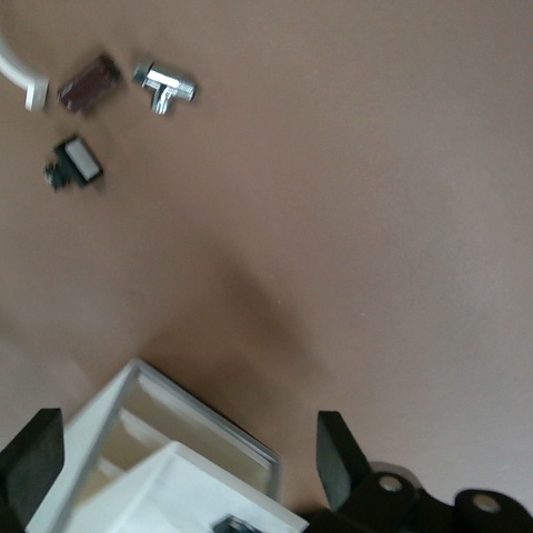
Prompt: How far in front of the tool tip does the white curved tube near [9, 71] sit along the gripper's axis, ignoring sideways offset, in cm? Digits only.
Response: 27.8

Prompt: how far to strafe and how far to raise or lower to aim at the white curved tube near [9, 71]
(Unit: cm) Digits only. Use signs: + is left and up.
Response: (+19.4, +23.6)

